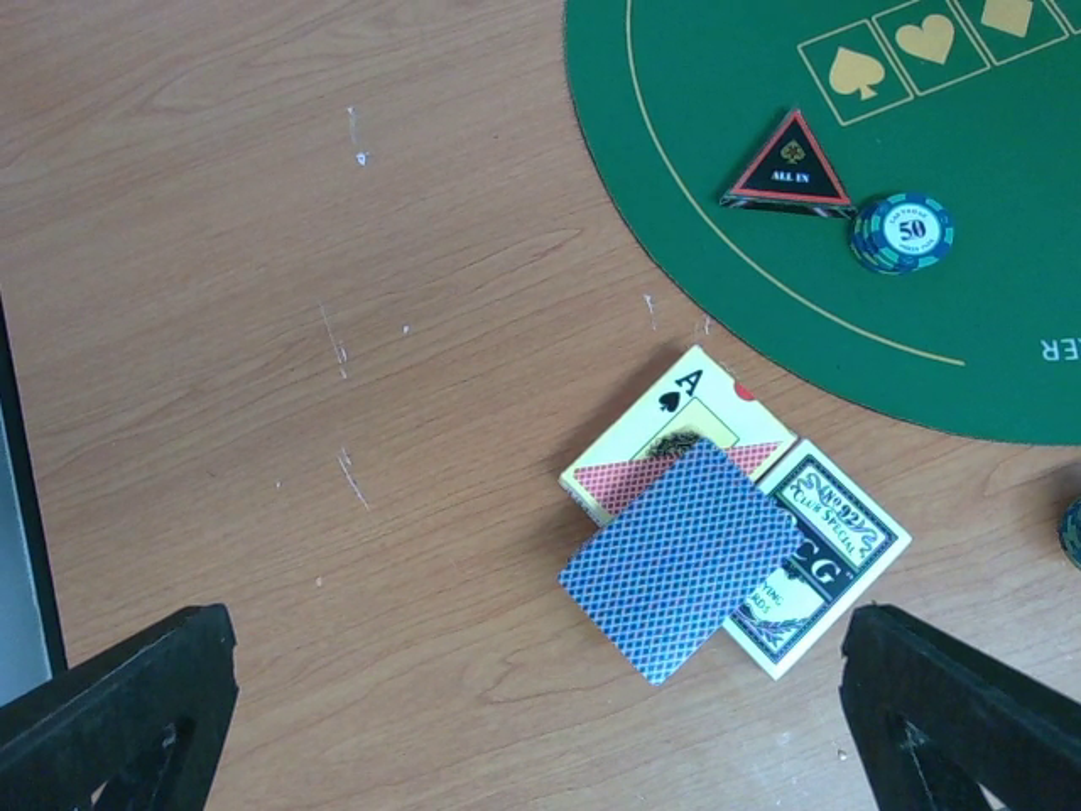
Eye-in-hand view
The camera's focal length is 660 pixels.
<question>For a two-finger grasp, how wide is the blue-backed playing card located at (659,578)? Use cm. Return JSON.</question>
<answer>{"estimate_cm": 6.1}</answer>
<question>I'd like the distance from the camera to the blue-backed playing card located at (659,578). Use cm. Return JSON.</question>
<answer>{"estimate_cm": 28.2}</answer>
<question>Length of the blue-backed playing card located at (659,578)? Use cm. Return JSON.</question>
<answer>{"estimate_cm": 9.0}</answer>
